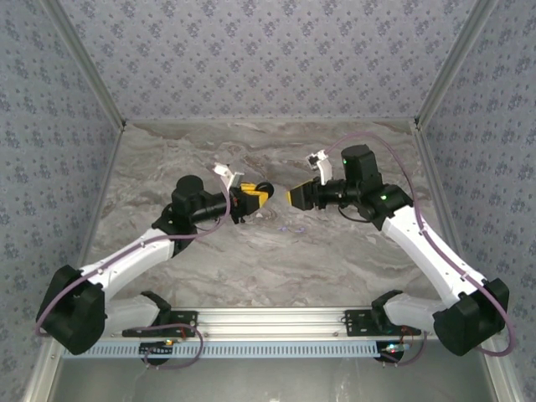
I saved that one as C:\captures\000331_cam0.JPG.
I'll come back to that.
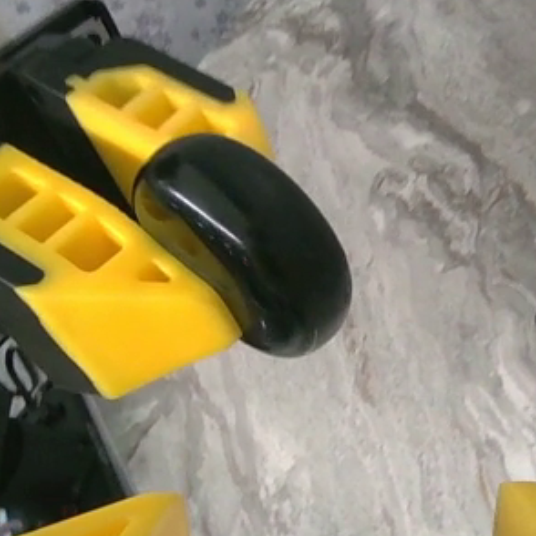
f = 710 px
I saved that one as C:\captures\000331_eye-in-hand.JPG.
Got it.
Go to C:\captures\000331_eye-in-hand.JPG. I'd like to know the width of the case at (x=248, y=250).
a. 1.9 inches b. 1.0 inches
b
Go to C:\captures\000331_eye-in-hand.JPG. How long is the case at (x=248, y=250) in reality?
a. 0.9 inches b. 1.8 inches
b
